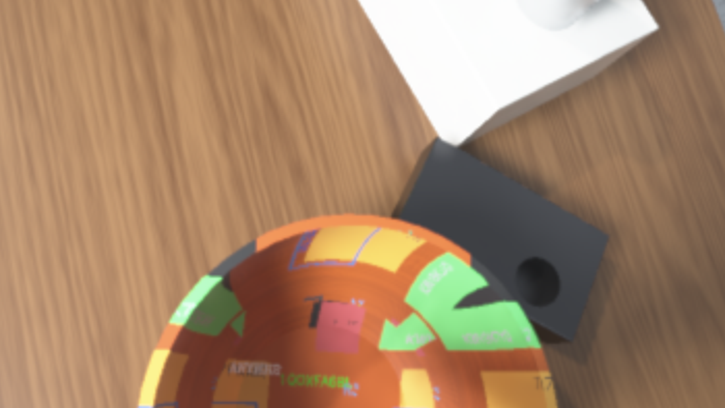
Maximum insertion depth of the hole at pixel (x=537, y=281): 0.013 meters
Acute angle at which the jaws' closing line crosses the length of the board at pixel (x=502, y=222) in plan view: 26 degrees
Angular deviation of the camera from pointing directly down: 22 degrees
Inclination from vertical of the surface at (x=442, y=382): 38 degrees
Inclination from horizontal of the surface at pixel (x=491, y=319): 84 degrees
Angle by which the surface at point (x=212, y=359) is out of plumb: 35 degrees
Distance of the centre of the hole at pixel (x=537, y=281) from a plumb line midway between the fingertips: 0.121 meters
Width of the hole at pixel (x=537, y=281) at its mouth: 0.021 meters
